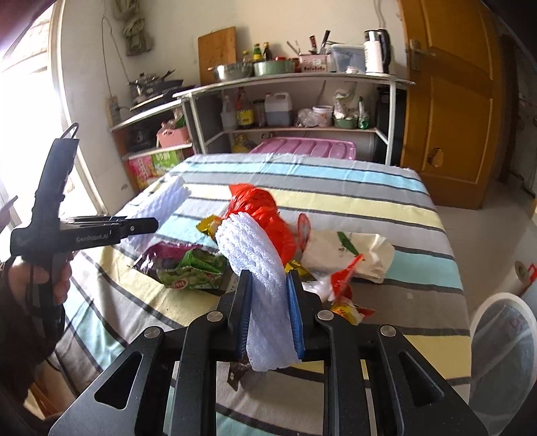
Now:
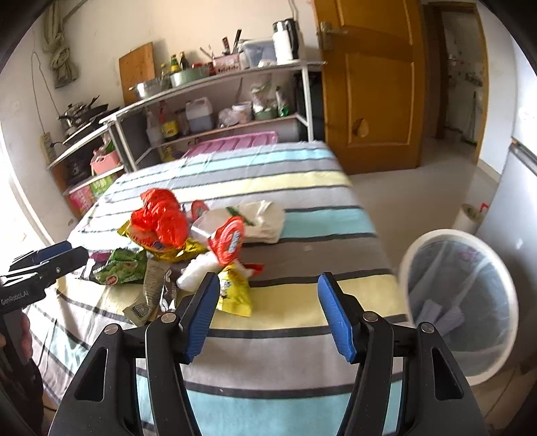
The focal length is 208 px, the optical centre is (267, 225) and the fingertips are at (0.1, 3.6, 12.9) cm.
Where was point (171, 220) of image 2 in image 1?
[277, 235]
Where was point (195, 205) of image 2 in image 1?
[301, 220]
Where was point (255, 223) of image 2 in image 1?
[366, 257]
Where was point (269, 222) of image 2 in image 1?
[382, 262]
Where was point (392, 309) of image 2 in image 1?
[463, 371]
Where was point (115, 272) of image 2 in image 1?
[186, 277]
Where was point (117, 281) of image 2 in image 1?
[185, 286]
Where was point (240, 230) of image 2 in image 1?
[355, 265]
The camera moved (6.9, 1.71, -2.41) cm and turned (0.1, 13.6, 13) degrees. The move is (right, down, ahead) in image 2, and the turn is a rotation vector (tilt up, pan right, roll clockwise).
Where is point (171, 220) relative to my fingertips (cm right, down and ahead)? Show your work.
Same point in image 1: (277, 235)
Lens distortion: too large to triangulate
Estimated depth ≈ 19.8 cm
Right of the camera ≈ -9.9 cm
Down from the camera ≈ -0.5 cm
Offset = (right, down, depth) − fingertips = (-9.9, -0.5, 19.8) − (0.1, 3.6, 12.9) = (-10.0, -4.1, 6.9) cm
Would the fingertips close on that exact spot? no
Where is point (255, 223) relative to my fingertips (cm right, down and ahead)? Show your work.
Same point in image 1: (366, 257)
Lens distortion: too large to triangulate
Estimated depth ≈ 22.3 cm
Right of the camera = (x − centre x) × depth ÷ focal length = (255 − 267) × 22.3 ÷ 208 = -1.3 cm
Down from the camera = (y − centre y) × depth ÷ focal length = (223 − 225) × 22.3 ÷ 208 = -0.2 cm
Offset = (right, down, depth) − fingertips = (-1.3, -0.2, 22.3) − (0.1, 3.6, 12.9) = (-1.4, -3.8, 9.4) cm
Would the fingertips close on that exact spot? no
